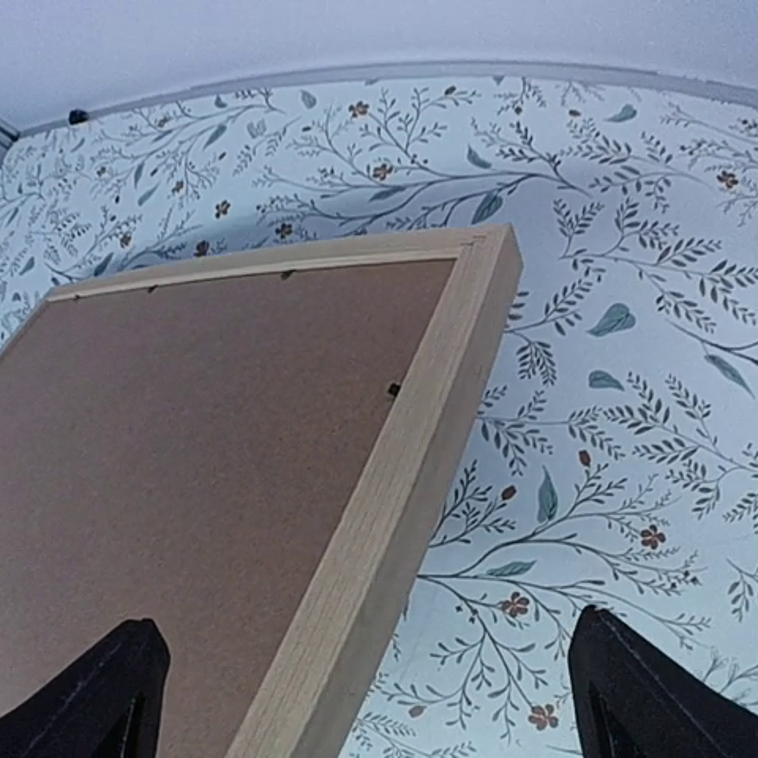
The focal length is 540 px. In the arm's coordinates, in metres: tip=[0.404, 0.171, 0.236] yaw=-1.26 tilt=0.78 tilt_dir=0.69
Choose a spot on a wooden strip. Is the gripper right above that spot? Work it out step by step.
Wooden strip: pixel (308, 701)
Spot straight below the gripper: (499, 557)
Gap right in the image ≈ -0.023 m
Gap up in the image ≈ -0.020 m
Image right, in the arm's axes = (cos(yaw), sin(yaw)) = (cos(-1.26), sin(-1.26)) = (0.306, -0.952)
Image up, in the arm's axes = (-sin(yaw), cos(yaw)) = (0.952, 0.306)
Move = gap right × image right + gap up × image up = -0.023 × (0.306, -0.952) + (-0.020) × (0.952, 0.306) = (-0.026, 0.016) m
Target = tip + move = (0.404, 0.171) + (-0.026, 0.016) = (0.378, 0.187) m
Length of the move = √((-0.026)² + 0.016²) = 0.031 m
Lined up (within 0.02 m)? 0.031 ≥ 0.02, so no
